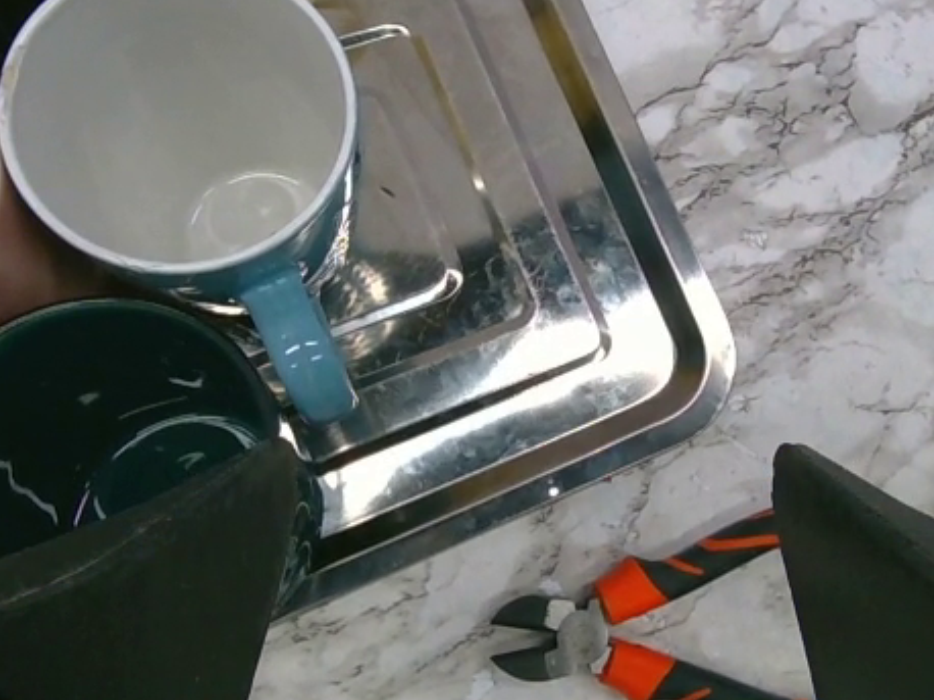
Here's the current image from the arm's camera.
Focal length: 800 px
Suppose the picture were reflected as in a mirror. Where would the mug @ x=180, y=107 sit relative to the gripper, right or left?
right
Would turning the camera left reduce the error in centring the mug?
yes
